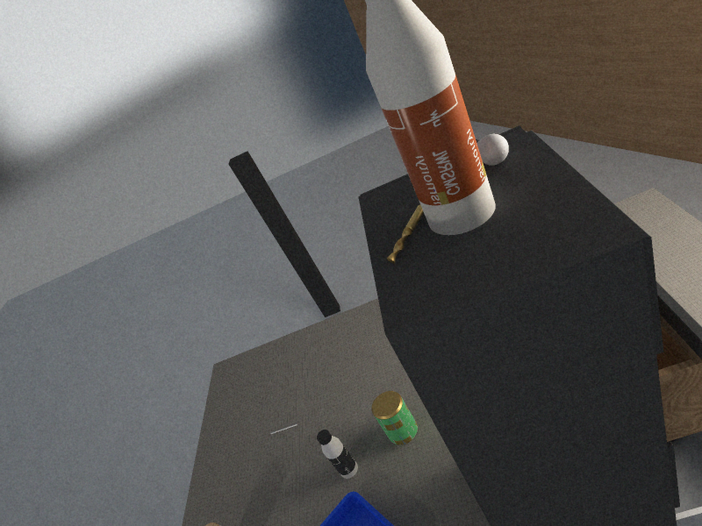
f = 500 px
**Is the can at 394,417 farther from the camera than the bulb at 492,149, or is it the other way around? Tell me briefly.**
Farther: the can

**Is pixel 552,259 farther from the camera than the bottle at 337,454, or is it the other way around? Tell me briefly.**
Farther: the bottle at 337,454

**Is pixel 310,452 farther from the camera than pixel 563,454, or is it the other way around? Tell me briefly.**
Farther: pixel 310,452

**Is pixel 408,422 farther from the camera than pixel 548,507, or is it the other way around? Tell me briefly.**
Farther: pixel 408,422

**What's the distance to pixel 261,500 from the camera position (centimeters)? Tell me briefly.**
The camera is 119.1 centimeters from pixel 261,500.

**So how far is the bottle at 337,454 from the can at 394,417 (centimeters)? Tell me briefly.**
Close to 14.8 centimeters.

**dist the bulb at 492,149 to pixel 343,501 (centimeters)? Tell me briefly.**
Close to 80.9 centimeters.

